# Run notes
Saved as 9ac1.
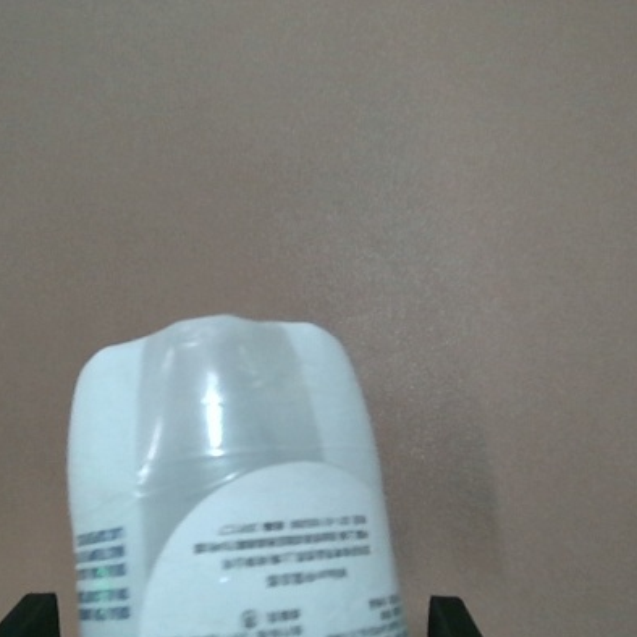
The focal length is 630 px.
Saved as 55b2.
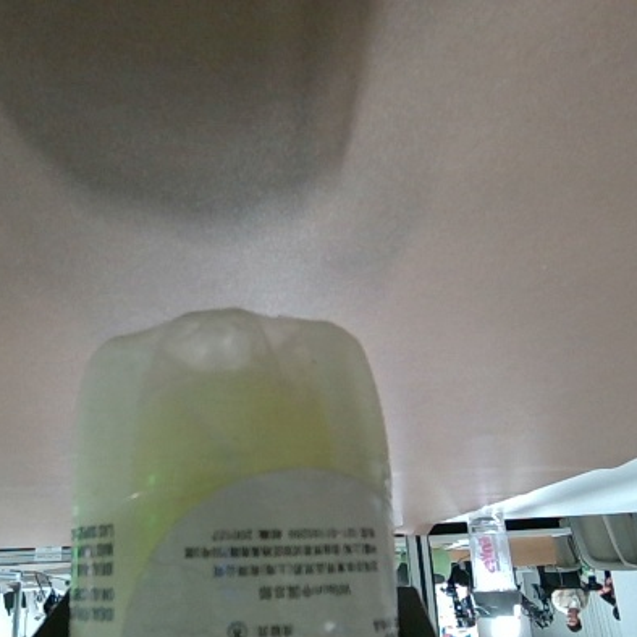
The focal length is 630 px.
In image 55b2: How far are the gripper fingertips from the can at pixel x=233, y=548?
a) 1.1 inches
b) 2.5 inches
b
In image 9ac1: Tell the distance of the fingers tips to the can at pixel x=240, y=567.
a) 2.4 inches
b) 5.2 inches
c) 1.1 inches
a
